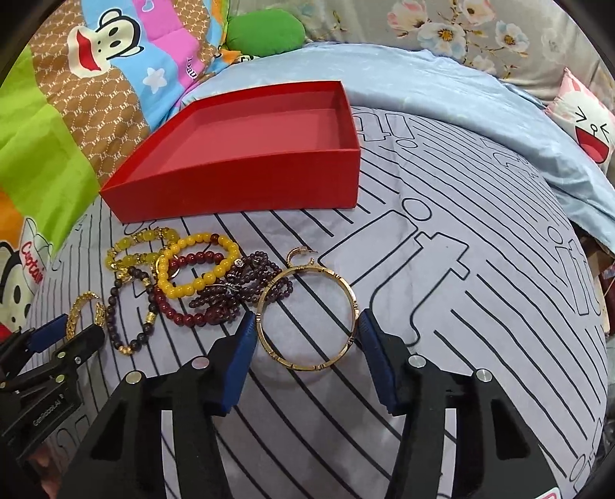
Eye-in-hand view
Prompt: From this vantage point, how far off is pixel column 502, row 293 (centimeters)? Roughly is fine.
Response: Its depth is about 12 centimeters.

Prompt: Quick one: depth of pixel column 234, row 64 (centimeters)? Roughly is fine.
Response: 58 centimeters or so.

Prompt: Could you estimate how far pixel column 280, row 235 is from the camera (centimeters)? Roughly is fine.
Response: Somewhere near 17 centimeters.

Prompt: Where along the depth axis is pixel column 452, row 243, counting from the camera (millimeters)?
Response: About 152 millimeters from the camera.

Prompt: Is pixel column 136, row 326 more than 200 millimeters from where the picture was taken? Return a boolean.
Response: False

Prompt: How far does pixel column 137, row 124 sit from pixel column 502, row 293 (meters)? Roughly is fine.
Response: Roughly 0.54 meters.

